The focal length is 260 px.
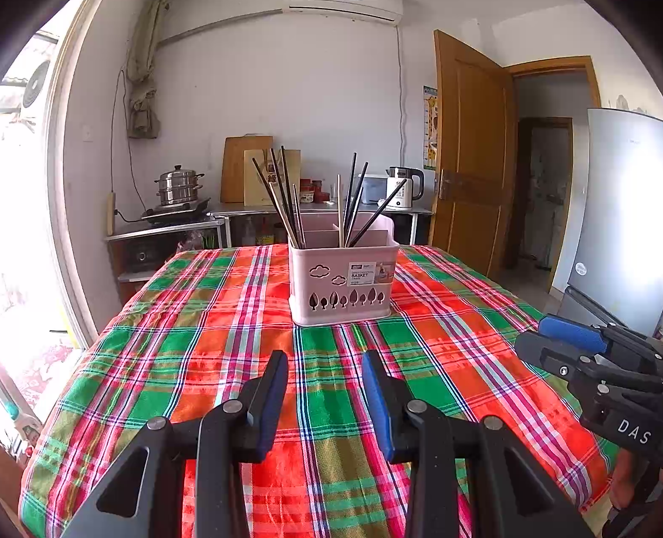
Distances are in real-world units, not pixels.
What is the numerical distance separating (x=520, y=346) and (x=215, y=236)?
135.0cm

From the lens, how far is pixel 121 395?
0.617 feet

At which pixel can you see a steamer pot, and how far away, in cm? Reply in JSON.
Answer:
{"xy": [178, 186], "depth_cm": 117.8}

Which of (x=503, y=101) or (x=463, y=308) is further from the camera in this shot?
(x=503, y=101)

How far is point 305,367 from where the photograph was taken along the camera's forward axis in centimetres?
27.0

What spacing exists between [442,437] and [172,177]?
4.938ft

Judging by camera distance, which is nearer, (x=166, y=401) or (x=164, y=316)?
(x=166, y=401)

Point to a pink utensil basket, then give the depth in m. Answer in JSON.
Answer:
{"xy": [342, 281], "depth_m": 0.342}

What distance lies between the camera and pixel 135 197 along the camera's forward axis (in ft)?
4.180

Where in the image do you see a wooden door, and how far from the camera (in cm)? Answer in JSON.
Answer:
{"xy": [470, 163], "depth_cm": 134.6}

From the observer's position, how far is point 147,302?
0.373 metres

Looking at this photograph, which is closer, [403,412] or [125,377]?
[403,412]

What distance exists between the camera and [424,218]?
143.7 cm

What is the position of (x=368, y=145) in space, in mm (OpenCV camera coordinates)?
(249, -842, 1607)

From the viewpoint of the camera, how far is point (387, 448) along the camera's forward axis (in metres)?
0.062

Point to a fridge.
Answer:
(626, 214)

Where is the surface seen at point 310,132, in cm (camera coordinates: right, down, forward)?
(-13.2, -88.5, 151.6)

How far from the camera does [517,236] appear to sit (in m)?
2.703

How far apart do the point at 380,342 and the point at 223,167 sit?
5.052 feet

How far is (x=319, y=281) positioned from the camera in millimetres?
335

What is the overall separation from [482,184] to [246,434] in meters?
1.807

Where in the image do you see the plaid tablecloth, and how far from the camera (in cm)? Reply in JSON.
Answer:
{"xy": [229, 345], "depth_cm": 29.2}
